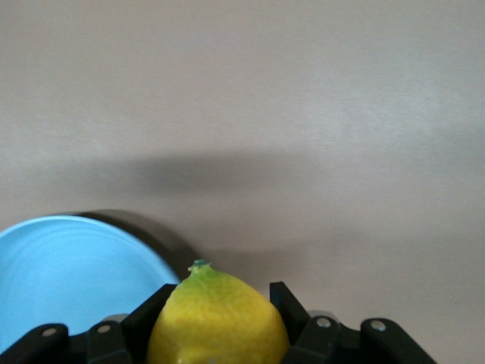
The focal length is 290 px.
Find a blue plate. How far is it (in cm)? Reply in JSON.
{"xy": [74, 271], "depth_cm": 24.2}
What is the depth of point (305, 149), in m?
0.22
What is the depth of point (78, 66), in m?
0.23
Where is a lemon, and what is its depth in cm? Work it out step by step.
Position in the image: (214, 320)
Endpoints: (161, 312), (278, 312)
Size in the image = 278 - 161 = 117 px
Real size: about 4.9 cm
Distance from the camera = focal length * real size / size in the image = 290 * 4.9 / 117 = 12.1 cm
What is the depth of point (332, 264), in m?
0.23
